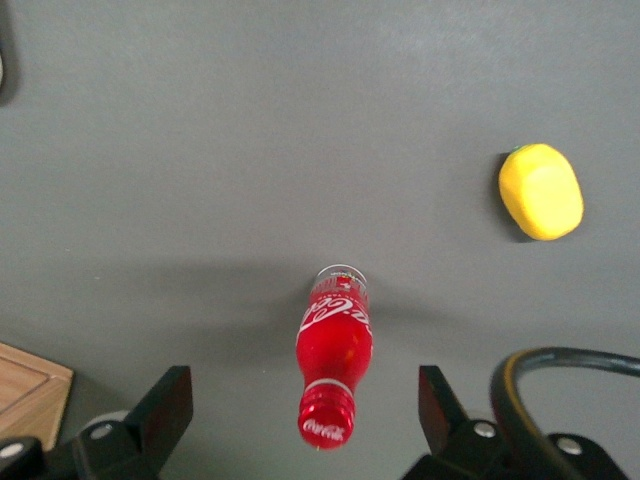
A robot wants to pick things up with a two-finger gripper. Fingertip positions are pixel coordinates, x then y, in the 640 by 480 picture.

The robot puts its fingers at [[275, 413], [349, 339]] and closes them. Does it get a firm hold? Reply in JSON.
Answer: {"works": true}

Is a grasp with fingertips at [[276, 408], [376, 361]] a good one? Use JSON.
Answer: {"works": true}

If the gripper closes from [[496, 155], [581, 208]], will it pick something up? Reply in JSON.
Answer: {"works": true}

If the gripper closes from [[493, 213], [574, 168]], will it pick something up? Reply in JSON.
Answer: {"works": true}

